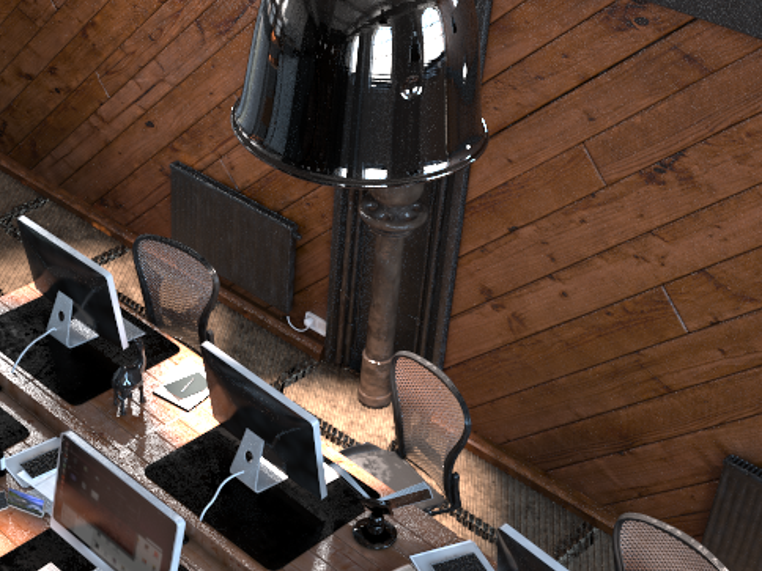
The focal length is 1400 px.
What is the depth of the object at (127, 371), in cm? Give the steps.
Opposite edges: (129, 341), (130, 410)
Physical size ≈ 32.2 cm
Apparent size = √((130 - 129)² + (410 - 341)²) = 69 px
Distance from the camera = focal length · physical size / apparent size = 1400 · 32.2 / 69 = 653.3 cm
